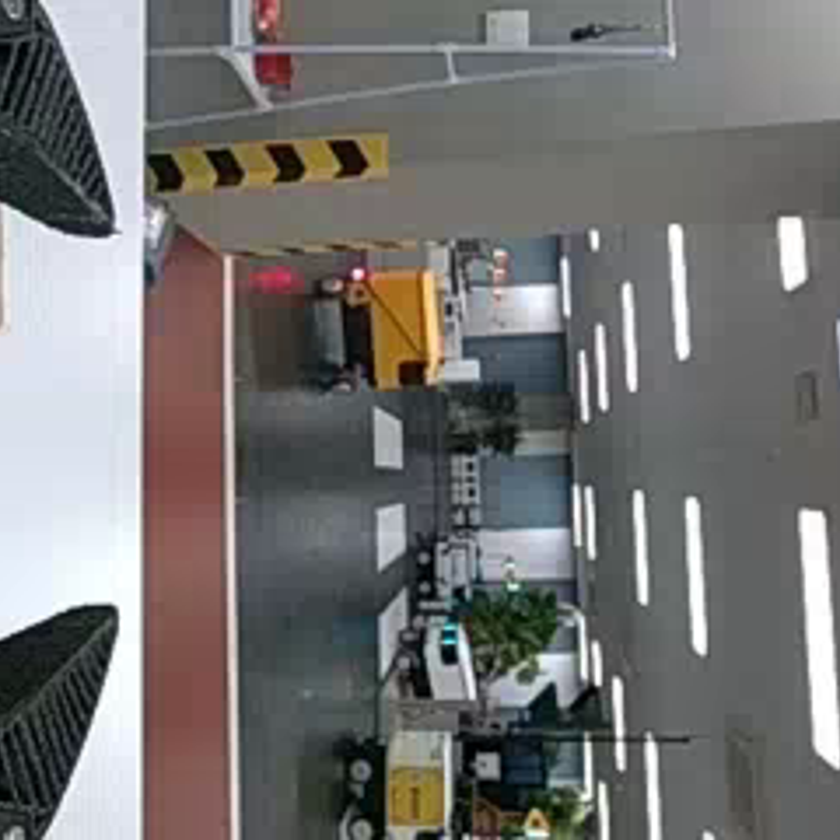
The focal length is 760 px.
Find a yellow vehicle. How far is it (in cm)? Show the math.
Location: (372, 306)
Edges: (375, 276), (385, 391)
Span in the image = sqrt((385 - 375)^2 + (391 - 276)^2) = 115 px
True span ≈ 72.9 cm
Depth = focal length * true span / span in the image = 760 * 72.9 / 115 = 481.8 cm
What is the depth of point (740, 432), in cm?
505.9
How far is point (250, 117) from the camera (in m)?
2.225
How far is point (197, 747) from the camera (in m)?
2.796
